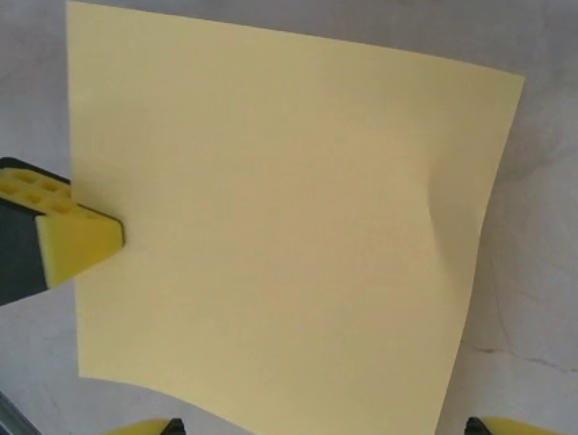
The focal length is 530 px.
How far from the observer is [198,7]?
365mm

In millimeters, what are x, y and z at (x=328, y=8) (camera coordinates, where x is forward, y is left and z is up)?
(304, -22, 117)

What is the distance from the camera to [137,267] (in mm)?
264

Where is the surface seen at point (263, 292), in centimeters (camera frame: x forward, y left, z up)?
(24.5, 1.2, -3.4)

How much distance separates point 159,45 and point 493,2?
0.154 metres

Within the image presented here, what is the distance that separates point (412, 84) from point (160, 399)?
27.9cm

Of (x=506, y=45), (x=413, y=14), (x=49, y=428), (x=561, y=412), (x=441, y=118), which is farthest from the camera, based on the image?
(x=49, y=428)

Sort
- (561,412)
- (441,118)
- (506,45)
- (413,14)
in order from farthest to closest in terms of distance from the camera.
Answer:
(413,14) > (506,45) > (561,412) > (441,118)

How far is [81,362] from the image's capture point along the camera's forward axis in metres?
0.286

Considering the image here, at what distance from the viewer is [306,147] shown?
220 mm

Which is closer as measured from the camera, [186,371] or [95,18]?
[95,18]

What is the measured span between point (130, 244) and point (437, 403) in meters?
0.162

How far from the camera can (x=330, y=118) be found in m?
0.213

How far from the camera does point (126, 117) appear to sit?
24.3 cm

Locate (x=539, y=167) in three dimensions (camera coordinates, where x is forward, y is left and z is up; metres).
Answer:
(0.232, -0.112, 0.022)

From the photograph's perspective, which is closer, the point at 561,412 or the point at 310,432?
the point at 561,412

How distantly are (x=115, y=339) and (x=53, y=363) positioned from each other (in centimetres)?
20.7

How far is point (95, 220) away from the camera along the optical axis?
0.249m

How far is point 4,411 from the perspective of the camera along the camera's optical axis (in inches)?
19.43

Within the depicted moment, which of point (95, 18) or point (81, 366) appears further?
point (81, 366)

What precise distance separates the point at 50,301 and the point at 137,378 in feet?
0.683

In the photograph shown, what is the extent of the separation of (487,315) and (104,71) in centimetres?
20.5

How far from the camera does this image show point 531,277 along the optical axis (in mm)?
231
